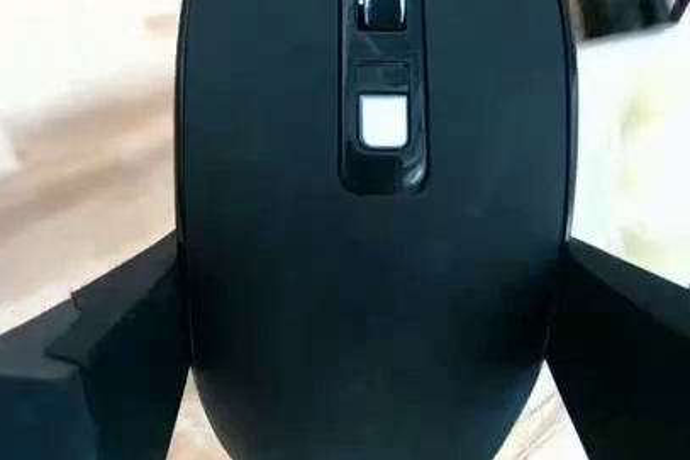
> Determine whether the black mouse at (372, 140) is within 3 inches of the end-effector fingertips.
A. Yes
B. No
A
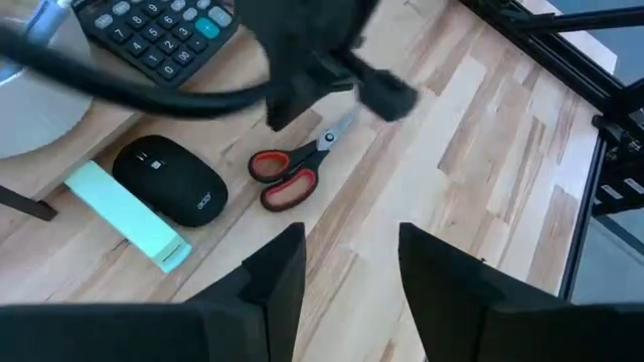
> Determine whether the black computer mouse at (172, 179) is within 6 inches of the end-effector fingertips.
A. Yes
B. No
B
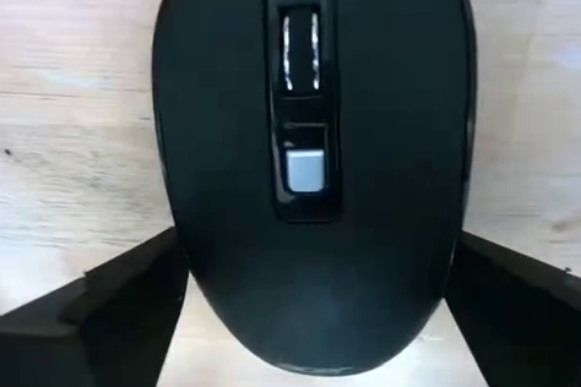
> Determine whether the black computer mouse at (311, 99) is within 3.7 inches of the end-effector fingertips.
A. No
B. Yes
B
